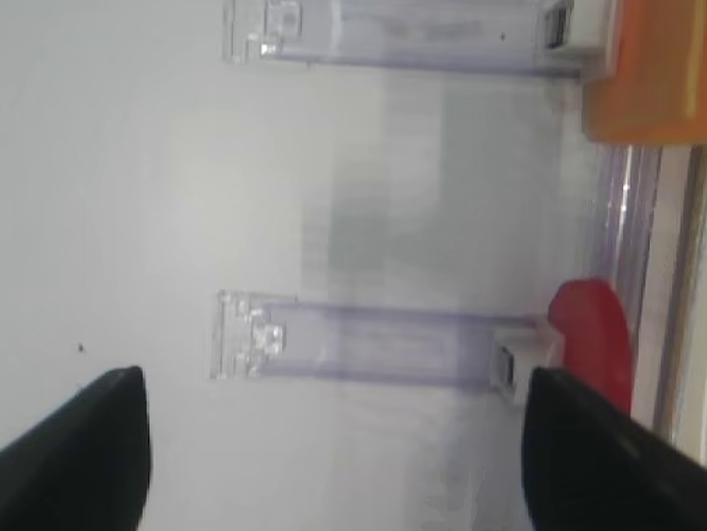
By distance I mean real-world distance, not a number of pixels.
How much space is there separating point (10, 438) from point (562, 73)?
0.991 ft

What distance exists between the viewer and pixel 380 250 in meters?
0.31

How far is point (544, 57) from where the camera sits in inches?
11.56

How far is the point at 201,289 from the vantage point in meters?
0.31

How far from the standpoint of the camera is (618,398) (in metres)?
0.24

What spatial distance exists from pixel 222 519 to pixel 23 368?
0.12 metres

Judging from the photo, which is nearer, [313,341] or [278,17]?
[278,17]

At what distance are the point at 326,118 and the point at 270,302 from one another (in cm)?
8.7

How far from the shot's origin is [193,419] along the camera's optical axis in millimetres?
323

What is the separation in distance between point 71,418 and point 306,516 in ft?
0.84

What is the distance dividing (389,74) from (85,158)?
14.0cm

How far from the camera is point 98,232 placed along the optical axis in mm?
307

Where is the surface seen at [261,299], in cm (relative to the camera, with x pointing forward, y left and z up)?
(31.3, 4.2, -1.6)

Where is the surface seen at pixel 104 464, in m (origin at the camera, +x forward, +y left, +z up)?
(0.099, 0.036, -0.029)

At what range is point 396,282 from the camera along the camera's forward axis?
312mm

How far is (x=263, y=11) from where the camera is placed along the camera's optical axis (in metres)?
0.29

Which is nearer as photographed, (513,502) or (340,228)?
(340,228)

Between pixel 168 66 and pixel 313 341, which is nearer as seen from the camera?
pixel 168 66

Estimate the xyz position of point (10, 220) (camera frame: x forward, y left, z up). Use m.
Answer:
(0.306, 0.155, 0.021)

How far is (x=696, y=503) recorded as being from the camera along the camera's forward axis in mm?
78

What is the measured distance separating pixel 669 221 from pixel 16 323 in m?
0.30
